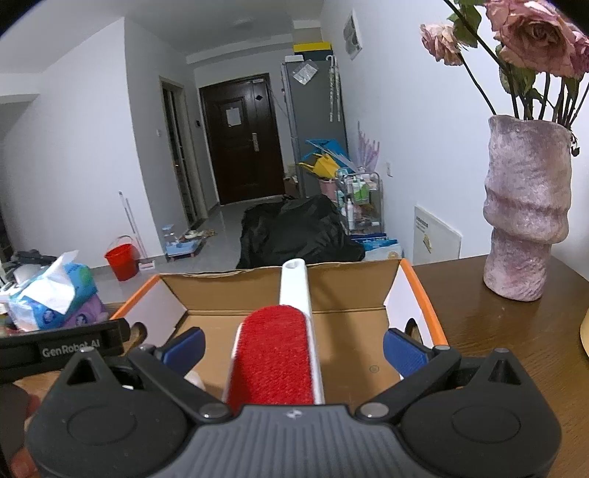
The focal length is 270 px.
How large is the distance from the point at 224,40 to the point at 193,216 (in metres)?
2.77

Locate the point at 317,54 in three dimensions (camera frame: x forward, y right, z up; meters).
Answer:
(2.204, 0.231, 2.170)

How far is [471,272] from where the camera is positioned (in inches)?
14.74

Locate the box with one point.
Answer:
(420, 294)

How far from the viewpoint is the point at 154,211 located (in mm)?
2435

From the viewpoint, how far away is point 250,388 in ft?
0.45

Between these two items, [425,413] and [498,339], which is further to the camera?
[498,339]

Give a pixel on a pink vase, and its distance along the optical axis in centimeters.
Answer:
(523, 221), 23.7 centimeters

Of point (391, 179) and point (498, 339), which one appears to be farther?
point (391, 179)

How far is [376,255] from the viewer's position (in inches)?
59.07

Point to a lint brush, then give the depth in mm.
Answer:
(276, 360), 153 mm

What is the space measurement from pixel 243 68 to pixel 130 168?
2.73m

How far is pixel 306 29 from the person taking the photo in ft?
8.09

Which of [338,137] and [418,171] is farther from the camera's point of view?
[338,137]

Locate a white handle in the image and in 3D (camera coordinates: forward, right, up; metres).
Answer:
(295,287), at (0.249, 0.000, -0.020)

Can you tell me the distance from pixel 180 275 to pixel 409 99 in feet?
4.04

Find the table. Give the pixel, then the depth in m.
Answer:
(497, 331), 0.253 m

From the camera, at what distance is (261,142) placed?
413.0 centimetres

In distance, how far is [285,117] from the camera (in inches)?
156.04

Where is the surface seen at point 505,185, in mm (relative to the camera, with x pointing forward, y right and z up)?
(247, 252, 96)

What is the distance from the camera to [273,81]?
12.007 ft

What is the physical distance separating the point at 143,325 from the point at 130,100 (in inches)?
104.01
